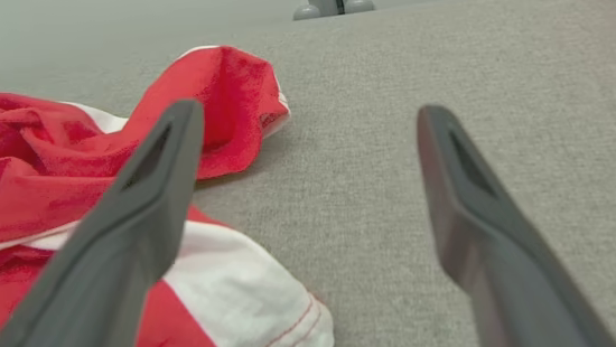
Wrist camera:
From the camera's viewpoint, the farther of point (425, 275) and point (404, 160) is point (404, 160).
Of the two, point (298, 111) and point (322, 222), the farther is point (298, 111).
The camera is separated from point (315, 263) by 23.7 cm.
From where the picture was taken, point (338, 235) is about 24.5 cm away.
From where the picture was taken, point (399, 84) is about 32.2 cm away.
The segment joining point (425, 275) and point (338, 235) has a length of 4.2 cm.
